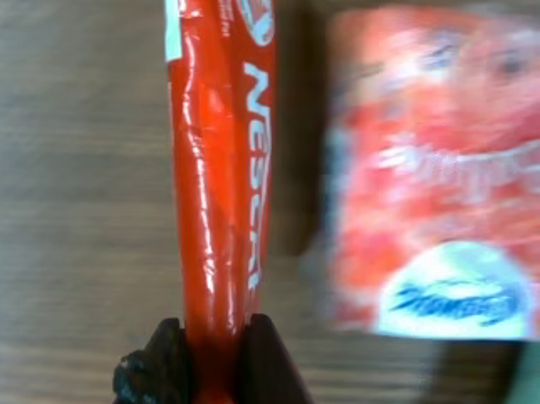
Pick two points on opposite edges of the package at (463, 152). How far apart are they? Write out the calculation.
True size ≈ 7.2 cm
Endpoints: (451, 337), (473, 12)
Size in the image = √((473 − 451)² + (337 − 12)²) = 326 px
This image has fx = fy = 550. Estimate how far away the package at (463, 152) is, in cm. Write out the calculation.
Distance from the camera = focal length × true size ÷ size in the image = 550 × 7.2 ÷ 326 = 12.1 cm
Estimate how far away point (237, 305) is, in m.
0.084
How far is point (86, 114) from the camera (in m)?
0.139
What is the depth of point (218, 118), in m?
0.083
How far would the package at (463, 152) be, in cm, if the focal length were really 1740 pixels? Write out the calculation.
Distance from the camera = focal length × true size ÷ size in the image = 1740 × 7.2 ÷ 326 = 38.4 cm
